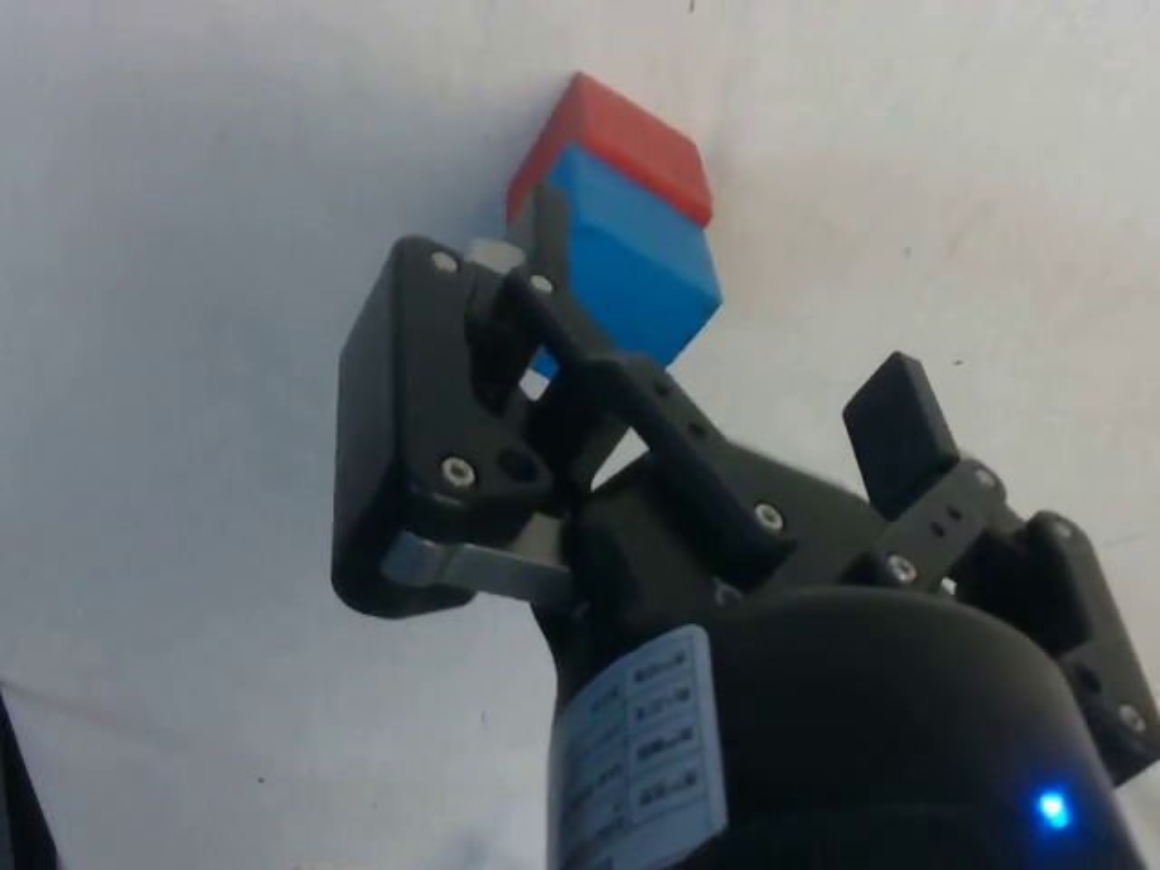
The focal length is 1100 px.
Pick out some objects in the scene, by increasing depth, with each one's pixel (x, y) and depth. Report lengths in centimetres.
blue block: [644, 269]; 29.9 cm
red block: [591, 115]; 34.2 cm

